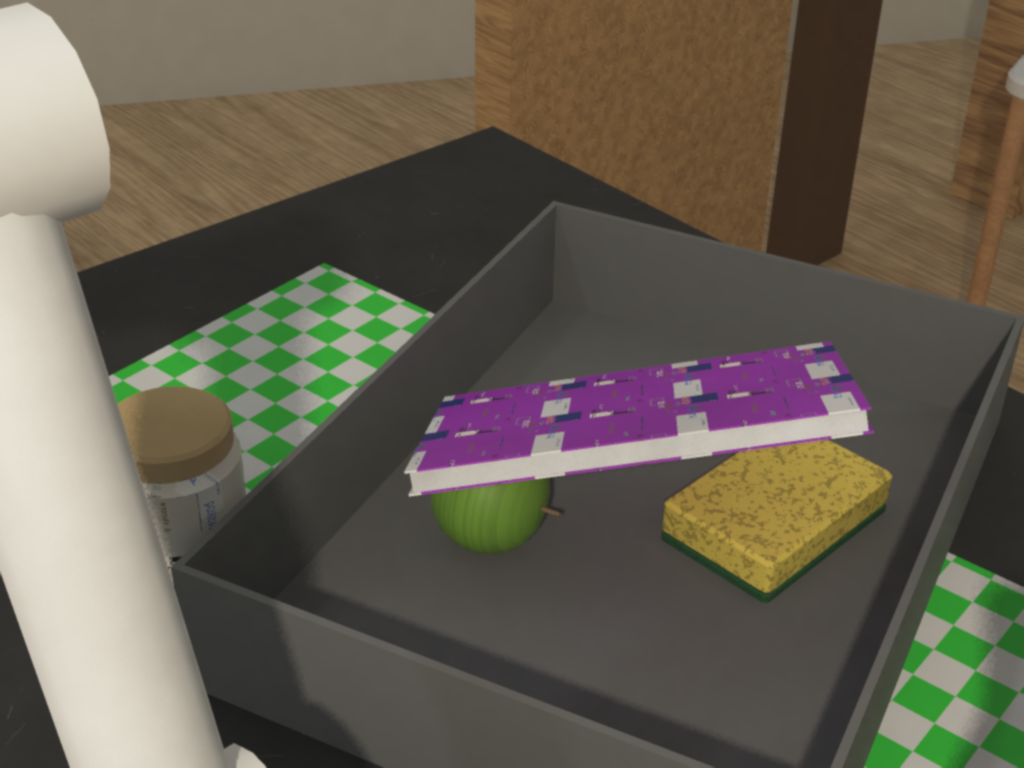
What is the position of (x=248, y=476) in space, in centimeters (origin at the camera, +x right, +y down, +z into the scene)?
(-14.9, 5.2, 83.3)

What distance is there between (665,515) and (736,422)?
0.136 meters

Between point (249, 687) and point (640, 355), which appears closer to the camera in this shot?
point (249, 687)

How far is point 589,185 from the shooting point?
1.138m

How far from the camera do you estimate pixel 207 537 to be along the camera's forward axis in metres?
0.675

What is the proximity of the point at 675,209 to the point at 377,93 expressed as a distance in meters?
1.134

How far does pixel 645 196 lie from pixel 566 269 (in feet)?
3.572

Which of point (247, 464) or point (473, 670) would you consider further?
point (247, 464)

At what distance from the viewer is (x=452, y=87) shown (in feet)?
10.088

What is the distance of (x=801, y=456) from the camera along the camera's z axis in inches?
31.79

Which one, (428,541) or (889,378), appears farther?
(889,378)

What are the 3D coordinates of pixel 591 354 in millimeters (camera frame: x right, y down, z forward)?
(51, -19, 937)

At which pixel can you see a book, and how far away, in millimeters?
(639,418), 688 millimeters

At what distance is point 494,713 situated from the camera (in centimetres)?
60.6

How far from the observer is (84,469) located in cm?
42.6

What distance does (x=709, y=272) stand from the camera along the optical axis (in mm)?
923

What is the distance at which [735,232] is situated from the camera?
2.220 meters

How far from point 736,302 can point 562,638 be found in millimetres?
290
